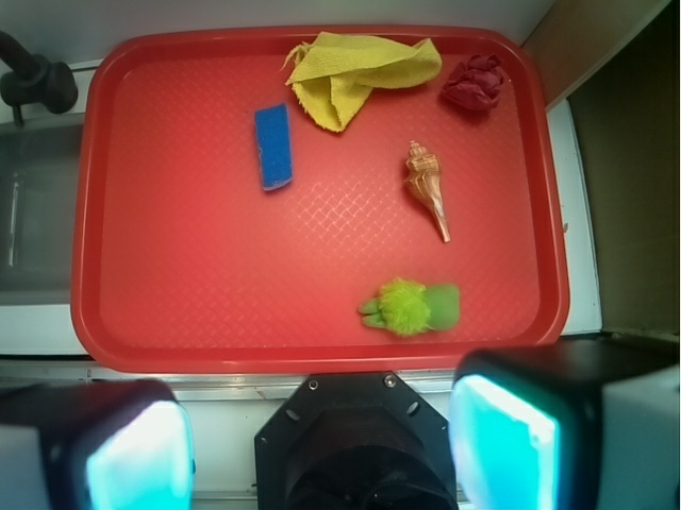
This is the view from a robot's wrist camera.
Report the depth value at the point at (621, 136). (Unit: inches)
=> 10.7 inches.
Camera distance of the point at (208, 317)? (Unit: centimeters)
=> 29.6 centimeters.
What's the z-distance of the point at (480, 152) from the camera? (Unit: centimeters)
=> 31.5 centimeters.
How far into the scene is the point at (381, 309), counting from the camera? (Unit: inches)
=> 10.9 inches.
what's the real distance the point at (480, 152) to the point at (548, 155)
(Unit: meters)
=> 0.059 meters.
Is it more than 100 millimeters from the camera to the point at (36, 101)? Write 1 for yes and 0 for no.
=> 1
